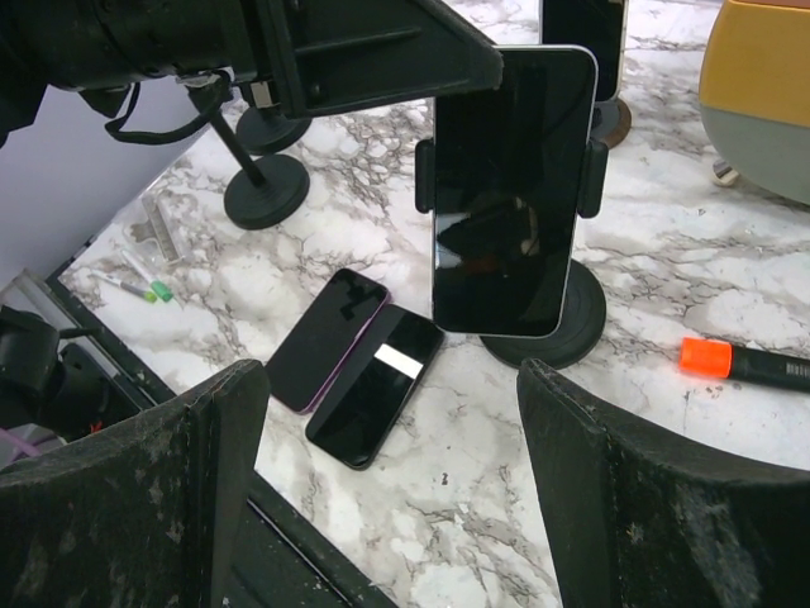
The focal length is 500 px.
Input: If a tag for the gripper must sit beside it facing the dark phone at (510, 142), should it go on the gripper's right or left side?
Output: right
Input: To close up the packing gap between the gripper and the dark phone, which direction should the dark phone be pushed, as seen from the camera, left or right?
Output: left
